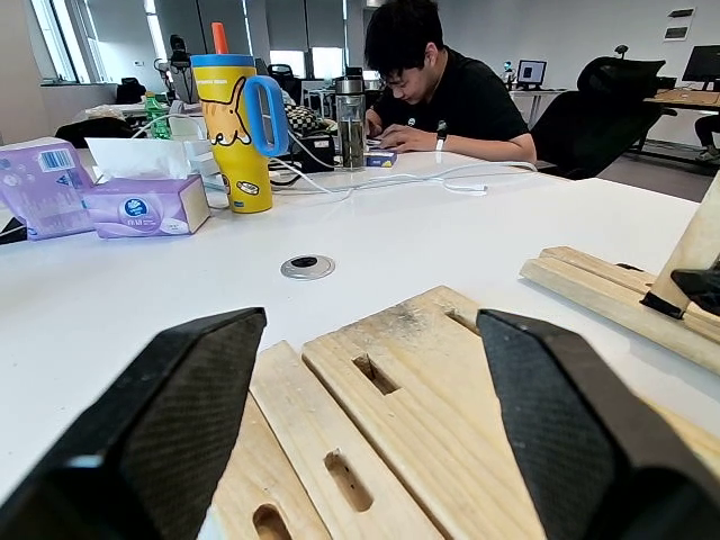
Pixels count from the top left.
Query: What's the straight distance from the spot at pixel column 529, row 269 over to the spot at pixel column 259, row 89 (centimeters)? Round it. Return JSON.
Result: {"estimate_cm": 41}
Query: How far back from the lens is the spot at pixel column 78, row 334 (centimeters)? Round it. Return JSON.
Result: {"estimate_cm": 27}
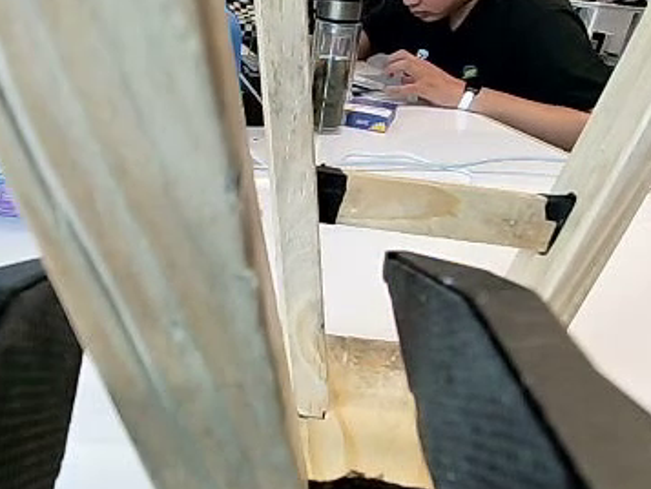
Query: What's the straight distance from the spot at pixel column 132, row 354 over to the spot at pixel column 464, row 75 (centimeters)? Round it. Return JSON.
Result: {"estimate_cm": 114}
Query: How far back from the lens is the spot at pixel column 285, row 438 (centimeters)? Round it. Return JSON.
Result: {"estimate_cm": 8}
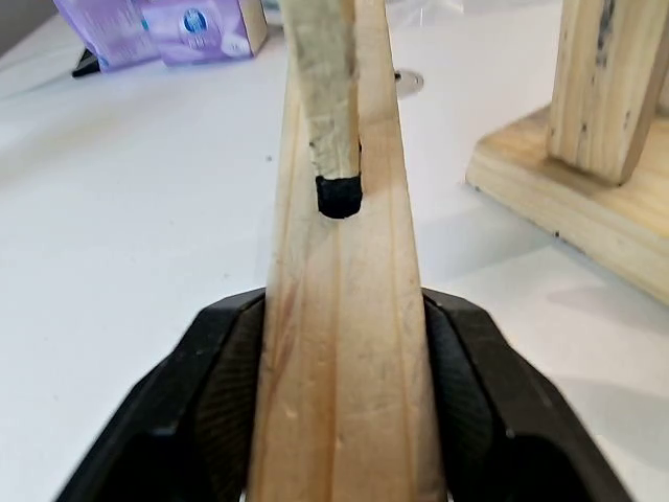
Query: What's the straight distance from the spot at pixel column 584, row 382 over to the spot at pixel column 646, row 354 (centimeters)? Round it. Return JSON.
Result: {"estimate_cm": 3}
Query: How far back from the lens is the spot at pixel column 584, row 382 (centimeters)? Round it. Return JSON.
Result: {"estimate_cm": 12}
